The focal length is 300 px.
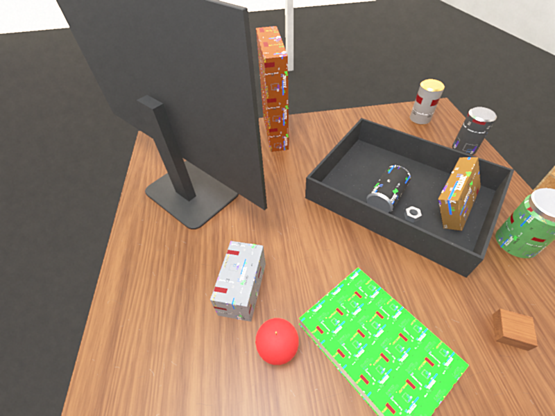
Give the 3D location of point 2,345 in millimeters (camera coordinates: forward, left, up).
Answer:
(1475, 1332, -667)

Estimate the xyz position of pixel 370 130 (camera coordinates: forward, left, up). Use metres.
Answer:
(0.892, -0.273, 0.228)

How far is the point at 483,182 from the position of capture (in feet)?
2.598

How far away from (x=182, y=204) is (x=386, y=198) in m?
0.502

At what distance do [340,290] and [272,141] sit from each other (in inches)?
19.04

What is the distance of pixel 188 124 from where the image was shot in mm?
585

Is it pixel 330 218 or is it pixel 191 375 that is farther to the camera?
pixel 330 218

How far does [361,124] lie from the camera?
89.6 cm

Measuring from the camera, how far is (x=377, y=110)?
1043mm

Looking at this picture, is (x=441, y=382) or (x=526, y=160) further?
(x=526, y=160)

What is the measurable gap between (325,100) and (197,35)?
8.330 ft

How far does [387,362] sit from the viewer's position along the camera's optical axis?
51.3cm

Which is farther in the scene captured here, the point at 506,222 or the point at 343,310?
the point at 506,222

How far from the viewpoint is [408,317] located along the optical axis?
22.03 inches

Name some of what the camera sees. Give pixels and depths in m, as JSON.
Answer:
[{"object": "box", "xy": [274, 87], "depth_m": 0.766}, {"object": "book", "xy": [382, 349], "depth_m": 0.526}, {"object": "nut", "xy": [414, 212], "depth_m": 0.742}, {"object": "can", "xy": [474, 130], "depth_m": 0.815}]

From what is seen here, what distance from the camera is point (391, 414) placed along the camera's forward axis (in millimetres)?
466

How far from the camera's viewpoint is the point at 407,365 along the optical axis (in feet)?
1.670

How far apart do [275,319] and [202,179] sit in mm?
462
